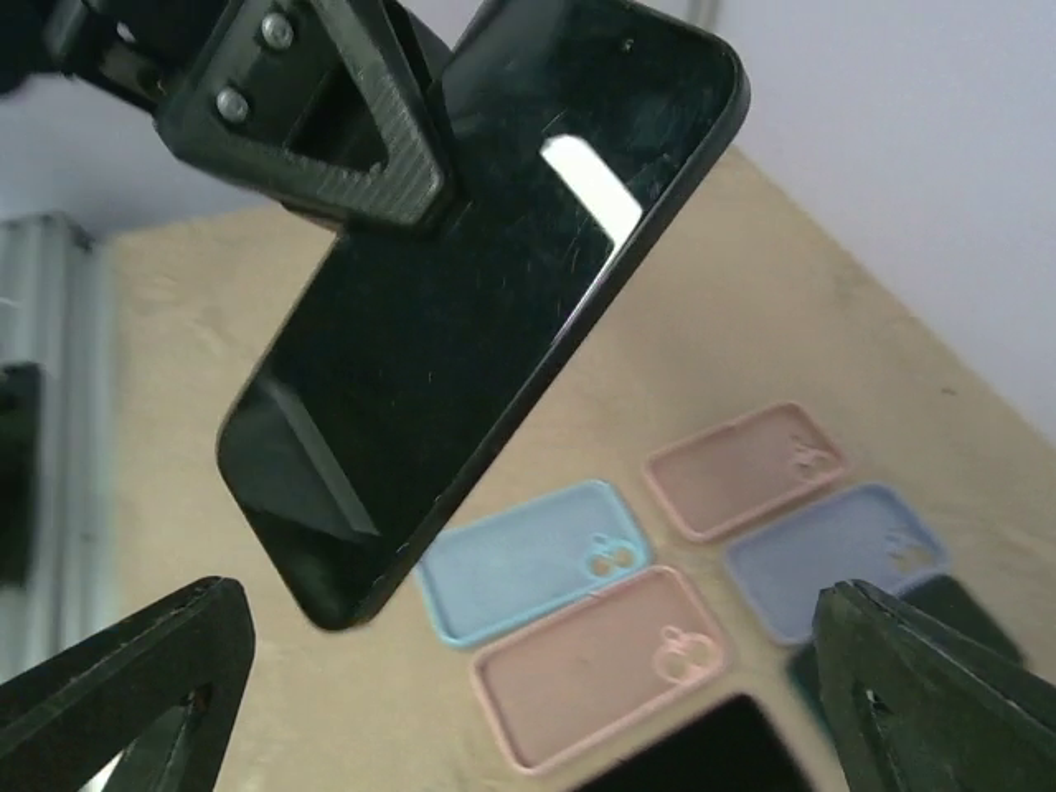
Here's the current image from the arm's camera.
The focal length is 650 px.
Between the pink case at column 581, row 675 and the phone at column 588, row 114, the greater distance from the camera belongs to the pink case.
The length of the pink case at column 581, row 675 is about 16 cm.
